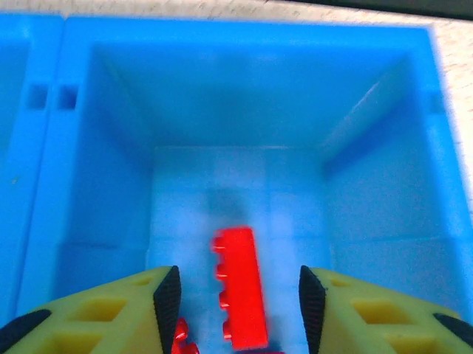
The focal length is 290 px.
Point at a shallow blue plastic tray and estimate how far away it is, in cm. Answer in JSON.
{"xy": [304, 134], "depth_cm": 19.2}
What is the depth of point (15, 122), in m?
0.103
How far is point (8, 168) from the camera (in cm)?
9.6
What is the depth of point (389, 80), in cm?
13.1
